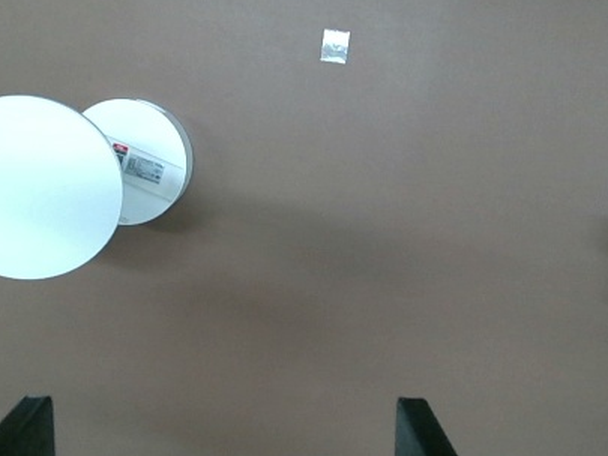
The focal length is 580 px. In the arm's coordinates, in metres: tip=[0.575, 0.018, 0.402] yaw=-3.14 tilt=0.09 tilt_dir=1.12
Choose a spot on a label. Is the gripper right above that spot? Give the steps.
Label: at (138, 165)
Spot straight below the gripper: (269, 182)
Gap right in the image ≈ -0.121 m
Gap up in the image ≈ 0.021 m
Image right, in the arm's axes = (cos(yaw), sin(yaw)) = (cos(-3.14), sin(-3.14)) = (-1.000, -0.002)
Image up, in the arm's axes = (-sin(yaw), cos(yaw)) = (0.002, -1.000)
Move = gap right × image right + gap up × image up = -0.121 × (-1.000, -0.002) + 0.021 × (0.002, -1.000) = (0.121, -0.021) m
Goal = tip + move = (0.575, 0.018) + (0.121, -0.021) = (0.696, -0.003) m
Distance to move = √(0.121² + (-0.021)²) = 0.123 m
Lined up (within 0.02 m)? 0.123 ≥ 0.02, so no
